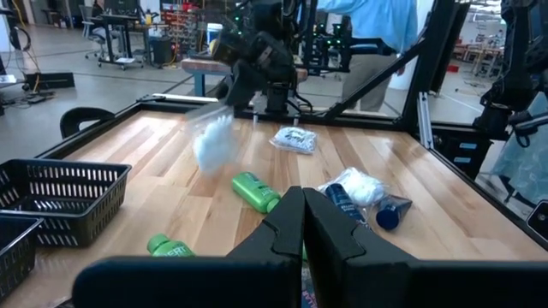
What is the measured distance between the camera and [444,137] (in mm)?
757

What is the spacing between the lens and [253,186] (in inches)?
15.75

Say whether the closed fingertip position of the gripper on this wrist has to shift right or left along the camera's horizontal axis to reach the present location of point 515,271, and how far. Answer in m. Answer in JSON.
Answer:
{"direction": "right", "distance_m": 0.020}

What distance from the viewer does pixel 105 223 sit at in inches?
12.97

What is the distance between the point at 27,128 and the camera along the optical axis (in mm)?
2529

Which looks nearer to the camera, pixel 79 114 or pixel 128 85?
pixel 79 114

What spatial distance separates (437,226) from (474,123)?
0.564 meters

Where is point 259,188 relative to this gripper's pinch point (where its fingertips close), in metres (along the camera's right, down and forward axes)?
(-0.033, 0.026, 0.283)

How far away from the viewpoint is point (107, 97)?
3373 mm

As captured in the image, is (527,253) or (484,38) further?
(484,38)

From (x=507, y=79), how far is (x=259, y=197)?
71.0 centimetres

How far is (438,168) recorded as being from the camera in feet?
1.847

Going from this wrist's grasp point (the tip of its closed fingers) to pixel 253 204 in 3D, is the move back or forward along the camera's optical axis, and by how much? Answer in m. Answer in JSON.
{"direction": "forward", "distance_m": 0.277}

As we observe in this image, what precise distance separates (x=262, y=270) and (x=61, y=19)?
20.531 ft

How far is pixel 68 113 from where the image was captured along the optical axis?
0.566 m

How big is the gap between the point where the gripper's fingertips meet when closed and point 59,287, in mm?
279

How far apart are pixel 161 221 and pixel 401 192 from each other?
377 millimetres

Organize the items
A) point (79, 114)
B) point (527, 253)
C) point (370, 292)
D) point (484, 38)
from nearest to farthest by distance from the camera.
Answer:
point (370, 292) < point (527, 253) < point (79, 114) < point (484, 38)

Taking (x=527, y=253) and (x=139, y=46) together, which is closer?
(x=527, y=253)

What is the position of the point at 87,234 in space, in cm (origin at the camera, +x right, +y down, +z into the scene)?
(-20.0, 8.3, 29.2)

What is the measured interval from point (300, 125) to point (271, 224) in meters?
0.679

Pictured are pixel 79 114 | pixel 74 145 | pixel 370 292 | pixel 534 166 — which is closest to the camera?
pixel 370 292

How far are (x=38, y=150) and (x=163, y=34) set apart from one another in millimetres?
2615

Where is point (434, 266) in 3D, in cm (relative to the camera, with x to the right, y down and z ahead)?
(2.0, 1.4, 3.5)

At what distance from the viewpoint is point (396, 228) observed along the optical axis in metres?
0.378

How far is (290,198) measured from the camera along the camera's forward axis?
0.309 feet

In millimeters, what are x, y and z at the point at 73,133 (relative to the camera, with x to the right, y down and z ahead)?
(-422, -49, 573)
